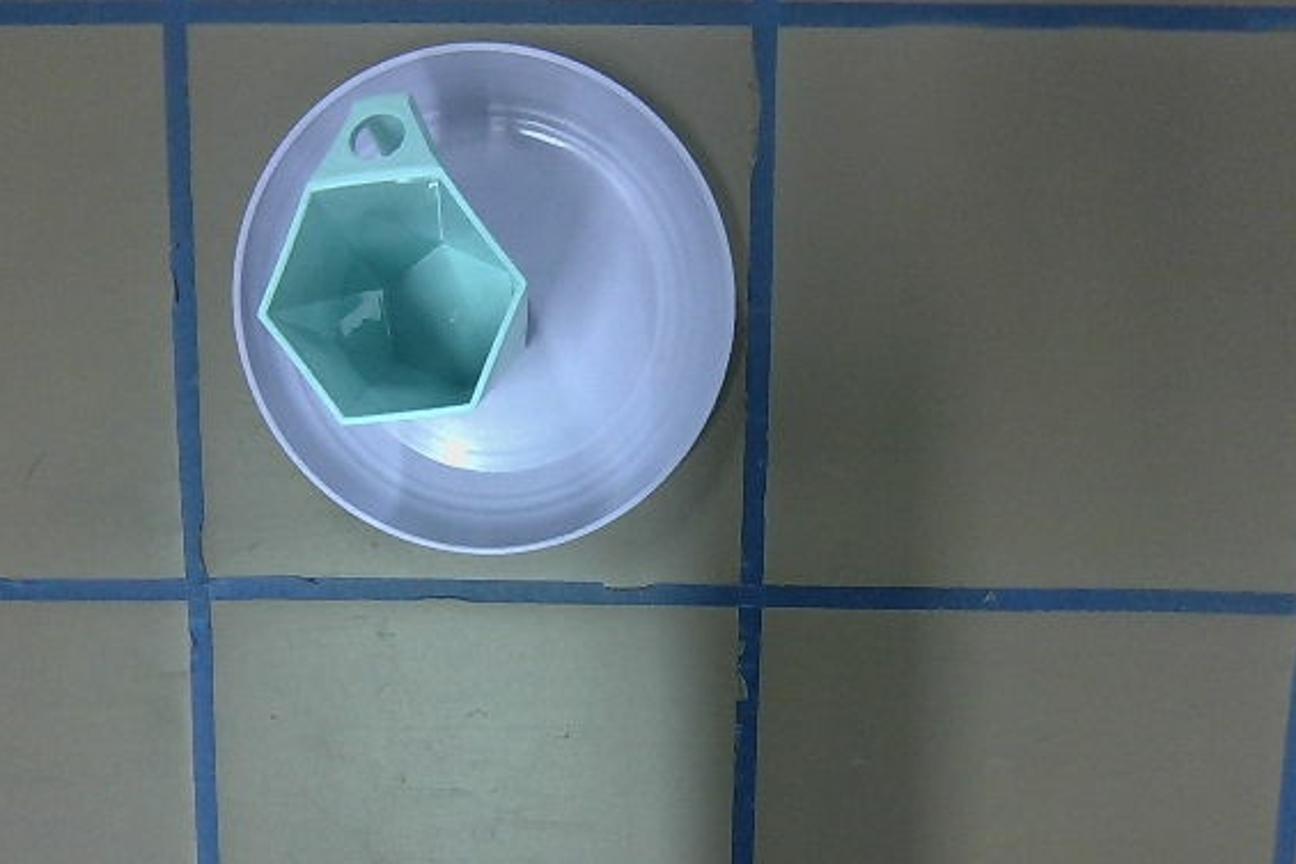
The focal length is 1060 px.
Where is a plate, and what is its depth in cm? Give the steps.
Pixel: (602, 207)
Endpoints: (485, 44), (485, 553)
Size in pixels = 553 - 44 = 509 px
Real size ≈ 20.4 cm
Distance = focal length · real size / size in pixels = 1060 · 20.4 / 509 = 42.5 cm
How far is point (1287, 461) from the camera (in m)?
0.450
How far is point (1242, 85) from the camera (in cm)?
43.1
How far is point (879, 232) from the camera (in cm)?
44.2
